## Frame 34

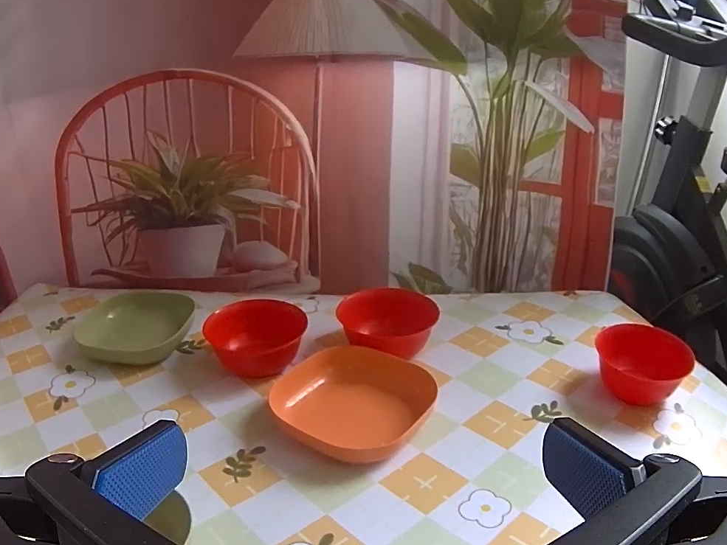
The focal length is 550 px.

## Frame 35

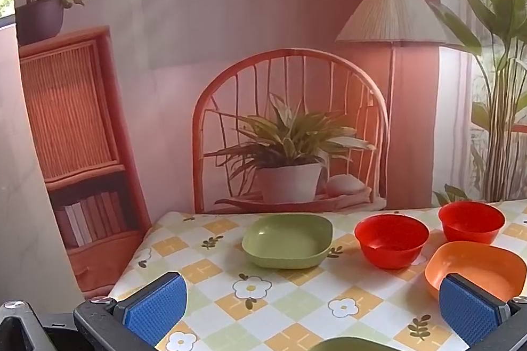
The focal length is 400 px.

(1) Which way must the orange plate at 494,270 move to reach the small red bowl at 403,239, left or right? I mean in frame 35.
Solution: left
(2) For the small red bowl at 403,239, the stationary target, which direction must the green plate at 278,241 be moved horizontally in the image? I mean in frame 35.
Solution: right
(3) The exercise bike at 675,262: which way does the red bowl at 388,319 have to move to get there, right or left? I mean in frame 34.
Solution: right
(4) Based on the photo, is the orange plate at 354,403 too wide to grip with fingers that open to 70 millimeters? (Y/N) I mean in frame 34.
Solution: Y.
